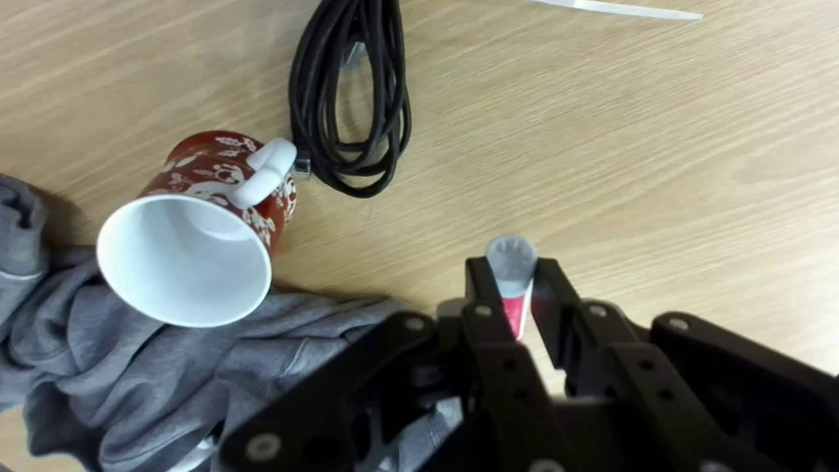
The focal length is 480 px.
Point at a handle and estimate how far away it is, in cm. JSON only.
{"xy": [272, 159], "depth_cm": 26.2}
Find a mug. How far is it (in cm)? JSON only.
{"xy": [187, 241], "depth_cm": 33.6}
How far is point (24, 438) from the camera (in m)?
0.474
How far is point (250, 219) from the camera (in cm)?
26.8
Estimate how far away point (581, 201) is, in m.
0.372
